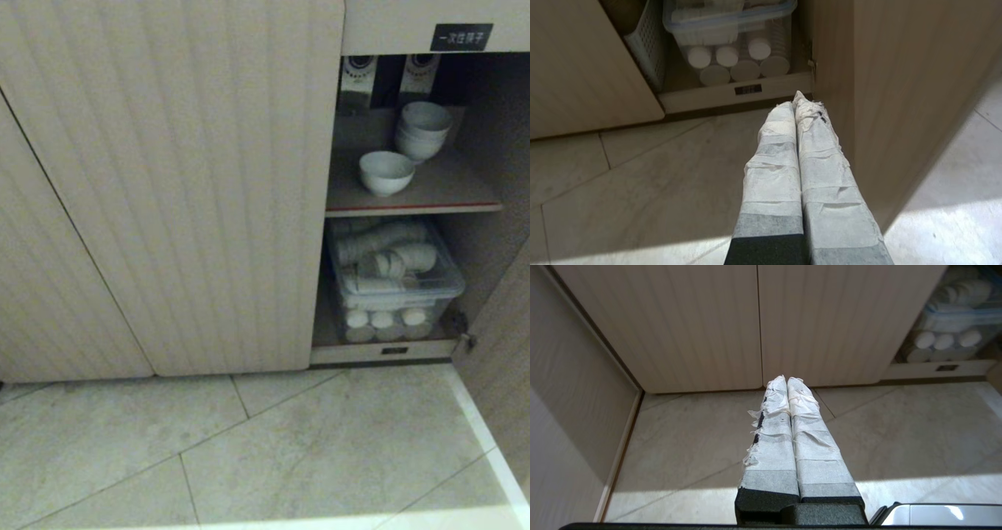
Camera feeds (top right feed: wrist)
the spot at (738, 99) depth: 88.1 centimeters.
the open door at (921, 71) range from camera: 32.1 centimeters.
greater camera distance (the spot at (852, 104), the spot at (922, 18)): The spot at (852, 104).
